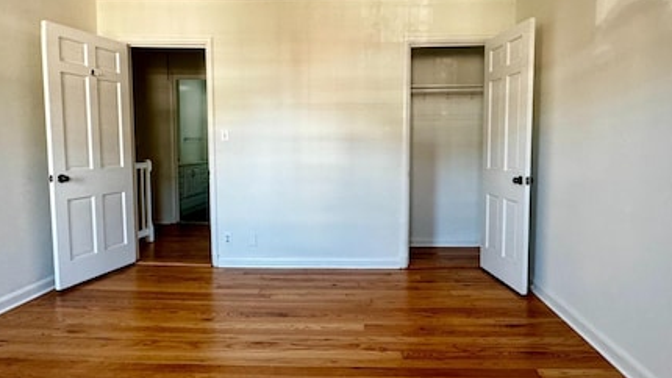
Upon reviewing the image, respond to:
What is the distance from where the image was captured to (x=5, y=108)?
3.16 meters

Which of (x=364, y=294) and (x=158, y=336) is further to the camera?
(x=364, y=294)

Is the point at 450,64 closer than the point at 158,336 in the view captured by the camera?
No

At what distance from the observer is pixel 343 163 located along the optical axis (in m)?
4.10

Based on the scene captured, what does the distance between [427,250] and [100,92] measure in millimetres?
3466

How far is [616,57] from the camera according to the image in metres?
2.23

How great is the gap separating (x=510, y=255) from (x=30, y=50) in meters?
3.95

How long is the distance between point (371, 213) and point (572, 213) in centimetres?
180

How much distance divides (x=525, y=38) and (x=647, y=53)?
1241 millimetres

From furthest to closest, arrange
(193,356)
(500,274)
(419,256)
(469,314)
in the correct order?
(419,256) > (500,274) > (469,314) > (193,356)

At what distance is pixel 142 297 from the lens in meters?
3.47

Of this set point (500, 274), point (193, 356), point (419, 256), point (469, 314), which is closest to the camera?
point (193, 356)

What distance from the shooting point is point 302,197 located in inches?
164

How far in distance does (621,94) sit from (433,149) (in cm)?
278

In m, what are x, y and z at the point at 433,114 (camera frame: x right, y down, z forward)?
(1.11, -0.84, 4.92)

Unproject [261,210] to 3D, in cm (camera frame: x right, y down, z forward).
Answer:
(-69, 19, 421)

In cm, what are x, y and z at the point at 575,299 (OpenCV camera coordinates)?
(151, 69, 273)

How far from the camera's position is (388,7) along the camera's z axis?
3.90 metres

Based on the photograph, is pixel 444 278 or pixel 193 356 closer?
pixel 193 356

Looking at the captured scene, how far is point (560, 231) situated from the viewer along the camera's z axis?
2971mm

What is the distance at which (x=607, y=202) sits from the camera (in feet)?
7.73

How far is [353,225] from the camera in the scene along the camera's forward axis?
13.7 feet

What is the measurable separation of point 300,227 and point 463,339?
1979 mm
